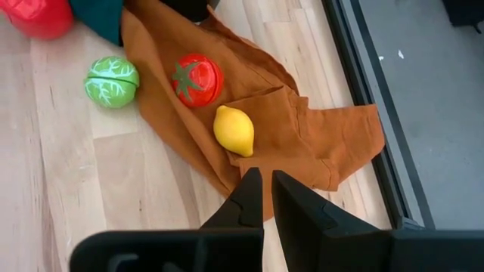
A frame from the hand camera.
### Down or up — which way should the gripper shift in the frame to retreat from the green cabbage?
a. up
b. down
b.

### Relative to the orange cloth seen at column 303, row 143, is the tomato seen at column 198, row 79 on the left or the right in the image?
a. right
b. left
b.

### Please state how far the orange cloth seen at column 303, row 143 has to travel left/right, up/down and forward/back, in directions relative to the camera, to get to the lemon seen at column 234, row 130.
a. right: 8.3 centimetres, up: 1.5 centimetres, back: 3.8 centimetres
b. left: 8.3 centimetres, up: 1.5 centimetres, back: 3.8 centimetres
b.

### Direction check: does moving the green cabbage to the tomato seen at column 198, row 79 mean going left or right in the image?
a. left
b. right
b.

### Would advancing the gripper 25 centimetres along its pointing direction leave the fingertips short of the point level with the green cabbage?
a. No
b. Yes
a.

